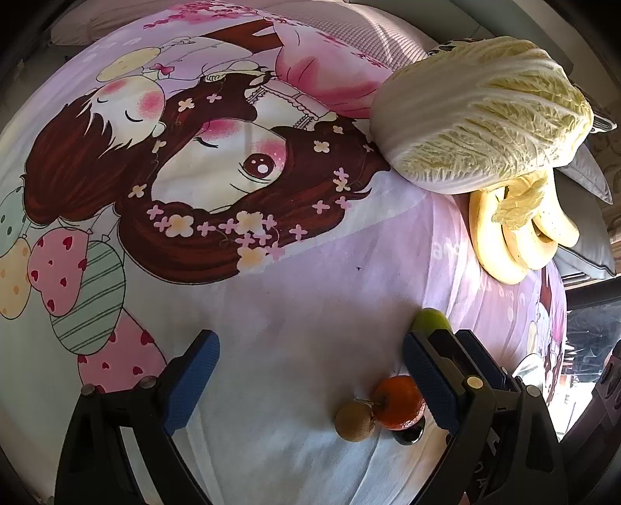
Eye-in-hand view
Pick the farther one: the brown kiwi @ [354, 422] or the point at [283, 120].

The point at [283, 120].

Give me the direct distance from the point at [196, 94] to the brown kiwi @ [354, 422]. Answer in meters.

~0.248 meters.

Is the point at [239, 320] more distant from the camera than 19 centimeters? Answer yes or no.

No.

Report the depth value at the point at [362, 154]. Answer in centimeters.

~17.1 centimeters.

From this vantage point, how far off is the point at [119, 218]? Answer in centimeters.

~11.0 centimeters.

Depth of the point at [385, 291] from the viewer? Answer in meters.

~0.152 meters.

